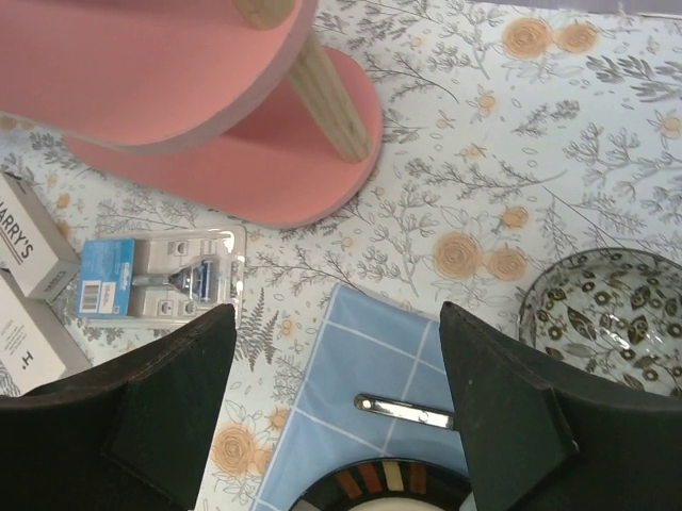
If I stand where the camera is, which way do I move my hand to go from the light wooden post at (315,82) to the top tier at (143,77), left or right? Left.
What sign is the patterned bowl at (602,311)'s horizontal offset from centre if rightward counts as positive, positive or negative? Positive.
If this image were mirrored left-to-right, would the top tier at (143,77) then be to the right or left of the light wooden post at (315,82)? Right.
